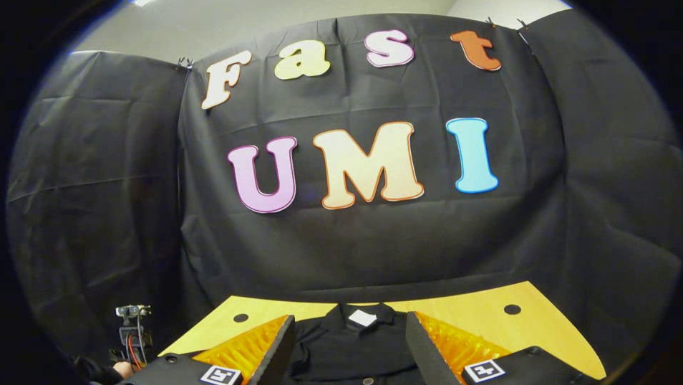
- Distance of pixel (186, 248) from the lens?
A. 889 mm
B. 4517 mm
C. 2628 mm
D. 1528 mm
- A
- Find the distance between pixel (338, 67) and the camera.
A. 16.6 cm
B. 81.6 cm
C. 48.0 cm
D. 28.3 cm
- B
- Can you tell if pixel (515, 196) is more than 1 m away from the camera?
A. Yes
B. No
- B
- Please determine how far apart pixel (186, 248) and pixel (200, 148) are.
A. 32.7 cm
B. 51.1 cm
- B
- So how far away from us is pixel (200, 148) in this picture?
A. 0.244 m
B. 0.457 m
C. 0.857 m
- C
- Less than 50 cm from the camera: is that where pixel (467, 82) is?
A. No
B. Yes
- A
